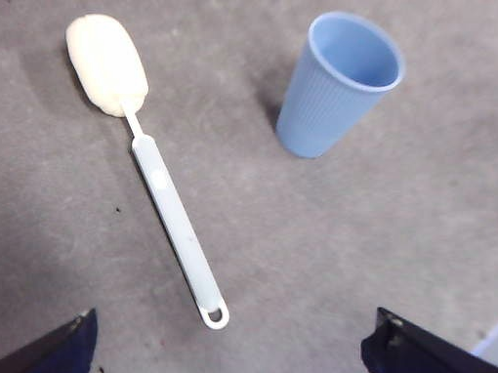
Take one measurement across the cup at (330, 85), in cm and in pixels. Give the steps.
Actual size ≈ 6.9 cm
Opposite edges: (301, 54), (360, 116)
Size in pixels = sqrt((360 - 301)^2 + (116 - 54)^2) = 86 px
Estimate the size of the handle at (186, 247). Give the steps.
Actual size ≈ 17.1 cm
Opposite edges: (138, 134), (221, 329)
Size in pixels = sqrt((221 - 138)^2 + (329 - 134)^2) = 212 px
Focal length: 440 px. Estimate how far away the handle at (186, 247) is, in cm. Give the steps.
Distance from the camera = focal length * actual size / size in pixels = 440 * 17.1 / 212 = 35.5 cm
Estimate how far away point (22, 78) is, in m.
0.38
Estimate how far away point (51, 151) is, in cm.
35.7
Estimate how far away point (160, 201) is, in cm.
34.6
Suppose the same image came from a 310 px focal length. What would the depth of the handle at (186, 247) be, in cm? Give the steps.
Distance from the camera = focal length * actual size / size in pixels = 310 * 17.1 / 212 = 25.0 cm
